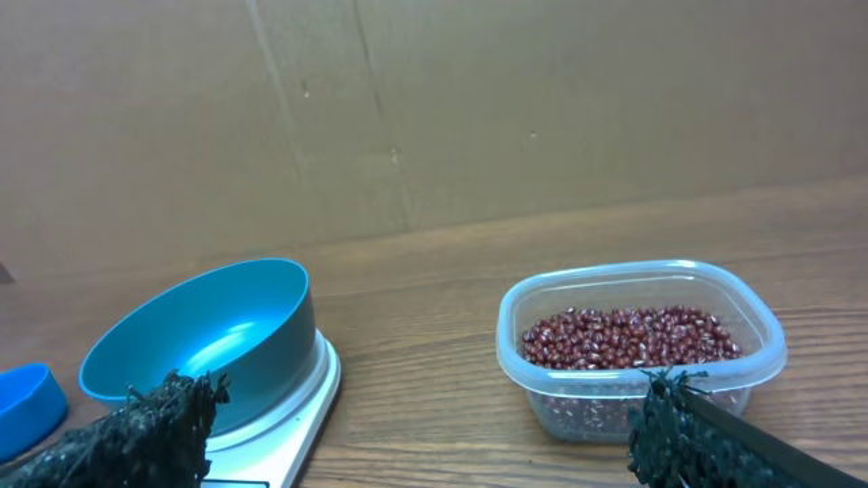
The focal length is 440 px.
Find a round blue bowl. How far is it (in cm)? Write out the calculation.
Pixel: (31, 393)
Edges: (33, 365), (33, 445)
Size in the image = 445 - 365 = 80 px
True size ≈ 7.8 cm
Depth = focal length * true size / size in the image = 440 * 7.8 / 80 = 42.9 cm
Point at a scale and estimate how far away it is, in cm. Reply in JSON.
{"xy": [258, 454], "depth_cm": 30.4}
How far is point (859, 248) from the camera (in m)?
0.400
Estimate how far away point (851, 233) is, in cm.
42.3
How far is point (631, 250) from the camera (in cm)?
48.0
